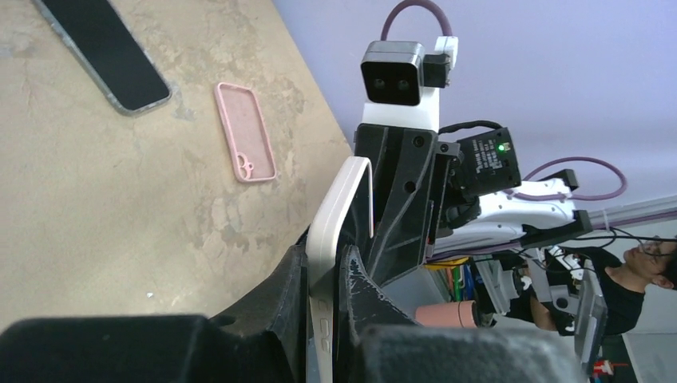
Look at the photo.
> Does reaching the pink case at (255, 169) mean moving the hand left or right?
Left
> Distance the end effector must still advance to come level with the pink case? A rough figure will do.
Approx. 30 cm
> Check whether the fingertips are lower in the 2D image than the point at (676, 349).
No
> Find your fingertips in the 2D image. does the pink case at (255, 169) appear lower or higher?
Higher
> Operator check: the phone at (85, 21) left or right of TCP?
Left
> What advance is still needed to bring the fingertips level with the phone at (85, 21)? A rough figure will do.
Approx. 30 cm
